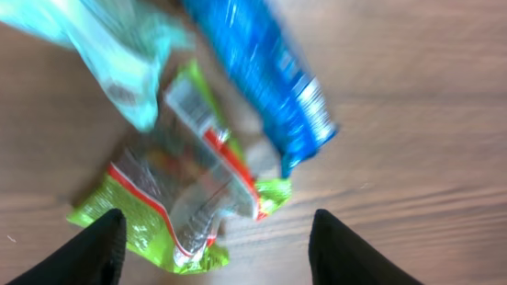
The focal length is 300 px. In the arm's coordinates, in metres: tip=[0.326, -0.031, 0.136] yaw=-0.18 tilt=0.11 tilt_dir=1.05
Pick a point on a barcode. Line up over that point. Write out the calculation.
Barcode: at (185, 100)
Spot straight below the gripper: (207, 110)
Offset right in the image ≈ -0.014 m
Offset up in the image ≈ 0.006 m
Image right, in the arm's axes = (cos(yaw), sin(yaw)) = (cos(-0.18), sin(-0.18)) = (0.984, -0.179)
Image up, in the arm's axes = (-sin(yaw), cos(yaw)) = (0.179, 0.984)
Move = offset right · image right + offset up · image up = -0.014 · (0.984, -0.179) + 0.006 · (0.179, 0.984) = (-0.013, 0.008) m
Target = tip + move = (0.326, -0.031) + (-0.013, 0.008) = (0.313, -0.023) m
Length of the move = √((-0.013)² + 0.008²) = 0.015 m
Lined up before the move (within 0.02 m)? 0.015 < 0.02, so yes
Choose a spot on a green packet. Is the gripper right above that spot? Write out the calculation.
Green packet: at (179, 184)
Spot straight below the gripper: (207, 110)
Offset right in the image ≈ -0.018 m
Offset up in the image ≈ -0.046 m
Image right, in the arm's axes = (cos(yaw), sin(yaw)) = (cos(-0.18), sin(-0.18)) = (0.984, -0.179)
Image up, in the arm's axes = (-sin(yaw), cos(yaw)) = (0.179, 0.984)
Move = offset right · image right + offset up · image up = -0.018 · (0.984, -0.179) + (-0.046) · (0.179, 0.984) = (-0.026, -0.042) m
Target = tip + move = (0.326, -0.031) + (-0.026, -0.042) = (0.300, -0.073) m
Length of the move = √((-0.026)² + (-0.042)²) = 0.049 m
Lined up (within 0.02 m)? 0.049 ≥ 0.02, so no
